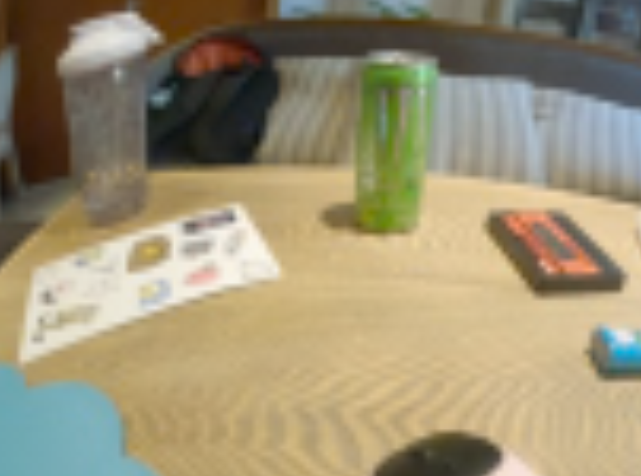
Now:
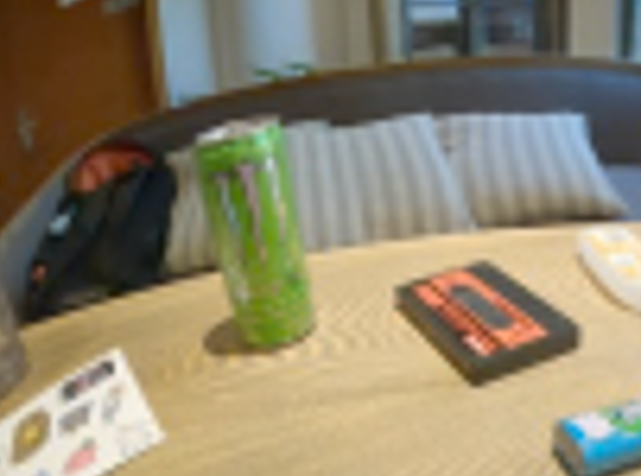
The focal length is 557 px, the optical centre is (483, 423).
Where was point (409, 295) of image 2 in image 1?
[498, 220]
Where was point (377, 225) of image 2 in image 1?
[461, 164]
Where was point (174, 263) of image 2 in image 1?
[266, 155]
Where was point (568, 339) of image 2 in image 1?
[615, 282]
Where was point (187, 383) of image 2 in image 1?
[304, 241]
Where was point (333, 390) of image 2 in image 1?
[427, 272]
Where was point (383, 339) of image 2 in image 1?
[471, 247]
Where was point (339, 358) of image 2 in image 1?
[434, 252]
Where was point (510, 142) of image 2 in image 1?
[597, 126]
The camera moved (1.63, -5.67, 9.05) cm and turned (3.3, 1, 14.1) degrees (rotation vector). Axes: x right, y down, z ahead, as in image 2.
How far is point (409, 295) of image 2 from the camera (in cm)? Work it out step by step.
Same point in image 1: (498, 220)
Lens distortion: too large to triangulate
Depth by eye ~ 38.2 cm
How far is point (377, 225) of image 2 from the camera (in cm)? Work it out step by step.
Same point in image 1: (461, 164)
Lens distortion: too large to triangulate
Depth by eye ~ 98.7 cm
